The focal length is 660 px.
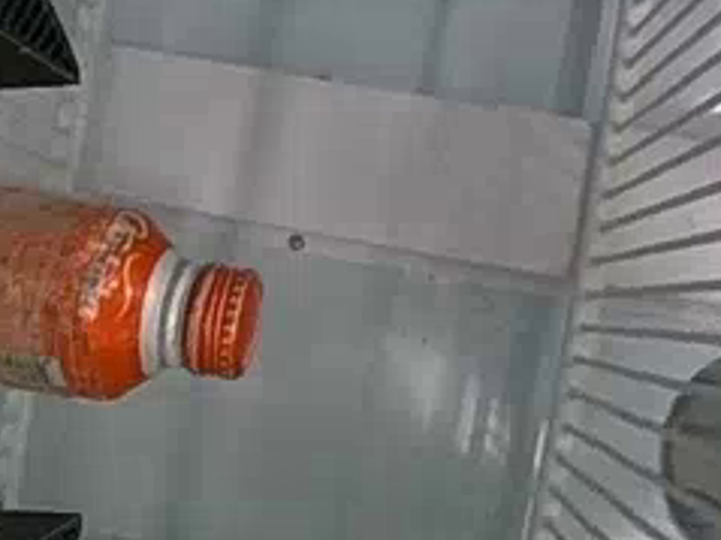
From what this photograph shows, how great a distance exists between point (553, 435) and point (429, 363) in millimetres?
73

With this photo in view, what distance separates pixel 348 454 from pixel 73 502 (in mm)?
155

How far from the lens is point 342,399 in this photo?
1.179 ft

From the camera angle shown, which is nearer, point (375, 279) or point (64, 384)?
point (64, 384)

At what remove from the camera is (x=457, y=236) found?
1.163 feet

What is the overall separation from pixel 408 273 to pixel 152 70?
17.9 cm

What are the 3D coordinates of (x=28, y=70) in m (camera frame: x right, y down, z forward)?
(-0.082, -0.049, 0.158)

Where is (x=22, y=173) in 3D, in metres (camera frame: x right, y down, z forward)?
(-0.178, -0.051, 0.335)

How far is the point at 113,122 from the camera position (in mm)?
356

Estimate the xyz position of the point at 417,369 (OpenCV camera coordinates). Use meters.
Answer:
(0.031, 0.055, 0.360)

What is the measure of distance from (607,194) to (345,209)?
0.134 metres

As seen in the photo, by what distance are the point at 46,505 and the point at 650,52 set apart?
40.0 cm

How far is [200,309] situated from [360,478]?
19.5cm

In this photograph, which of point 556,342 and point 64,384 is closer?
point 64,384

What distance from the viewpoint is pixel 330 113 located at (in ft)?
1.172

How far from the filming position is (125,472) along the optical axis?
35.4cm

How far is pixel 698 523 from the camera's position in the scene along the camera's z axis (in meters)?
0.206

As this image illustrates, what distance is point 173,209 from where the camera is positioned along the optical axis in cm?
35.9

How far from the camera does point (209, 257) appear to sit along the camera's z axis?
360 mm

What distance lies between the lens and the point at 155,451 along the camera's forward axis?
0.356 m
